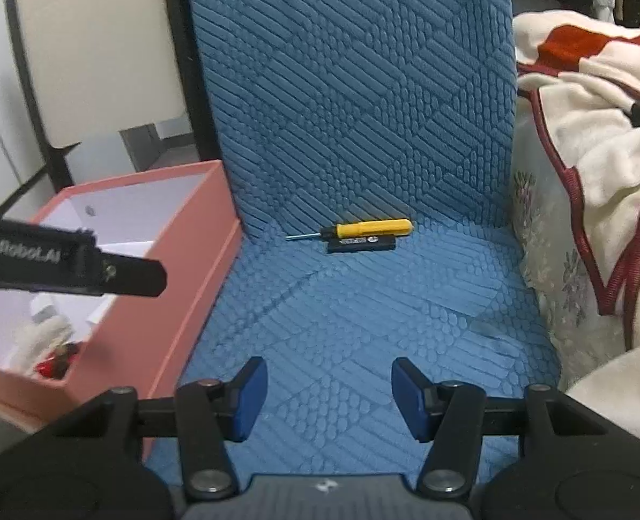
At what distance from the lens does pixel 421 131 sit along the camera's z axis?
0.431 meters

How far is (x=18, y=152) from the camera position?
59.1cm

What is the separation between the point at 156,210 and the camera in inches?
21.48

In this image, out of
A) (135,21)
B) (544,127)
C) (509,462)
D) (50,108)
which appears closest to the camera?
(509,462)

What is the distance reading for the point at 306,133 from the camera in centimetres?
45.5

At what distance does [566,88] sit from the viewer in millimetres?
339

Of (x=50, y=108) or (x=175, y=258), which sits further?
(x=50, y=108)

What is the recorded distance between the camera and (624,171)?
230mm

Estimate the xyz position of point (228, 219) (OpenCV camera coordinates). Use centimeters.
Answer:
(-11.7, -5.2, 49.5)

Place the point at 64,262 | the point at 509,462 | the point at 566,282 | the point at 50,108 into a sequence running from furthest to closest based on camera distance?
the point at 50,108 → the point at 566,282 → the point at 509,462 → the point at 64,262

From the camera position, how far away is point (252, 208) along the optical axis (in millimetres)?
509

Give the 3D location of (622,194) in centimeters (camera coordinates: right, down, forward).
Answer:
(22.9, -5.2, 23.6)

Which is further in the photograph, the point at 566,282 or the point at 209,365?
the point at 209,365

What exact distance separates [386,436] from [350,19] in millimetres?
408

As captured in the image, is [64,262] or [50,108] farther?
[50,108]

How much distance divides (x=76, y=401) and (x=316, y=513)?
0.878ft

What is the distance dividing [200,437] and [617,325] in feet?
0.872

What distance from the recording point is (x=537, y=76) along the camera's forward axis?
14.77 inches

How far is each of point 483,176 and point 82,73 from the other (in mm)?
571

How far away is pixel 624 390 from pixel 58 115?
2.452ft

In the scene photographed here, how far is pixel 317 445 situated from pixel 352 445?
0.029 metres

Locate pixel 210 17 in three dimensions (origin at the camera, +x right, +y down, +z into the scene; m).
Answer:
(-0.126, -0.276, 0.381)

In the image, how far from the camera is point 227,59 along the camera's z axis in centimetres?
41.0
